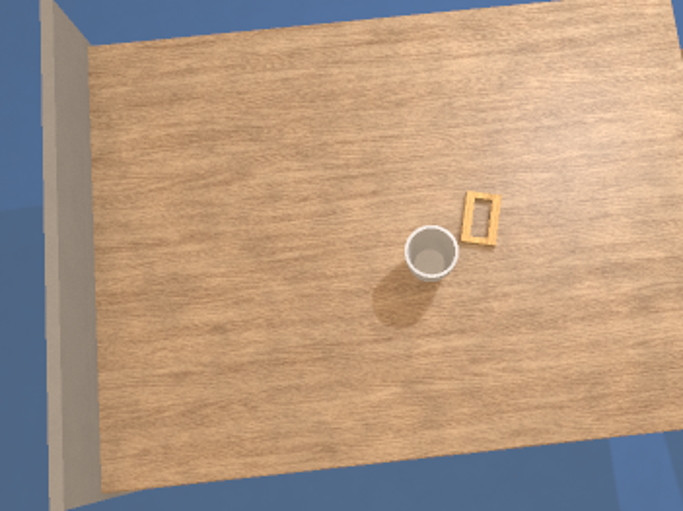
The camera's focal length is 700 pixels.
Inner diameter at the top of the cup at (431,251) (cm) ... 7.2
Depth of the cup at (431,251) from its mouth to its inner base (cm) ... 8.9
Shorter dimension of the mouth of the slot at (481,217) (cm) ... 2.9
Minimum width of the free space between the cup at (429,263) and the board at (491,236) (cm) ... 3.1
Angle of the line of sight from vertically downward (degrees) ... 14
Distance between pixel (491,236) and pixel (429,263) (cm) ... 11.2
